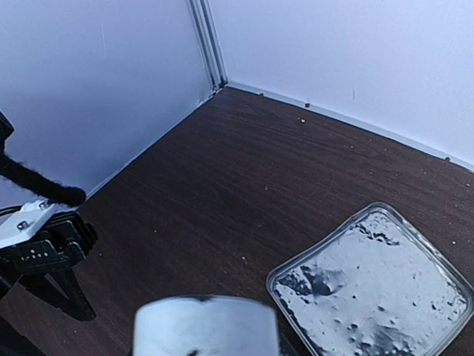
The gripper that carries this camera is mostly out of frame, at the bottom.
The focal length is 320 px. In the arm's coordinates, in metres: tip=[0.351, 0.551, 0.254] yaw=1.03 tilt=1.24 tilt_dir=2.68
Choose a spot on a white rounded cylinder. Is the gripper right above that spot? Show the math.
White rounded cylinder: pixel (206, 350)
Going straight down, the gripper lands at: (212, 347)
Error right in the image ≈ 0.005 m
Error up in the image ≈ -0.008 m
Image right, in the arm's axes = (cos(yaw), sin(yaw)) = (cos(1.03), sin(1.03)) = (0.515, 0.857)
Image up, in the arm's axes = (-sin(yaw), cos(yaw)) = (-0.857, 0.515)
Move = error right × image right + error up × image up = 0.005 × (0.515, 0.857) + (-0.008) × (-0.857, 0.515) = (0.009, 0.000) m
New position = tip + move = (0.351, 0.551) + (0.009, 0.000) = (0.360, 0.551) m
Distance to move = √(0.009² + 0.000²) = 0.009 m
Lined up (within 0.02 m)? 0.009 < 0.02, so yes
